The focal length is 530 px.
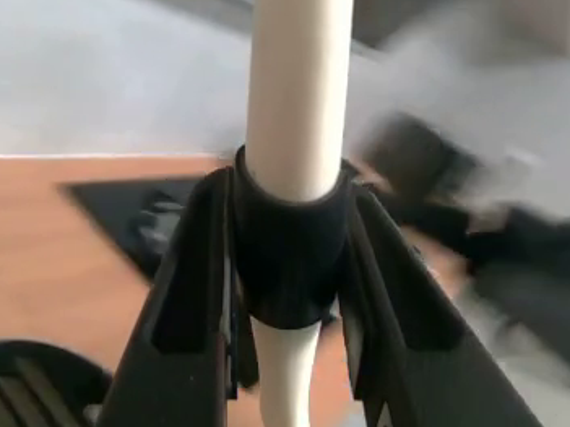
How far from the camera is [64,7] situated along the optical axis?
24.25 inches

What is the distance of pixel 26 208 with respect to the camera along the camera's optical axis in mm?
687

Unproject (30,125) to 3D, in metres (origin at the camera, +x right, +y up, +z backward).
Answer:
(-0.348, 0.120, -0.699)

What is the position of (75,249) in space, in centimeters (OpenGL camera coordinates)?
(-27.8, -4.7, -68.5)

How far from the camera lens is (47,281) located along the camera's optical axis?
0.63 m

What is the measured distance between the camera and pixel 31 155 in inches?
29.44

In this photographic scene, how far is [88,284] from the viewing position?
654mm

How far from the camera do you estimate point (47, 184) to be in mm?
727

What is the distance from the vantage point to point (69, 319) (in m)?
0.59

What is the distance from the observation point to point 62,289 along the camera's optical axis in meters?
0.62

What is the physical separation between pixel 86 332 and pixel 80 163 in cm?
29.6

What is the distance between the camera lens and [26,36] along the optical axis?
62.0cm

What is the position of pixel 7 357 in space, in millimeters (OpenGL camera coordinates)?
(-147, -77, -269)
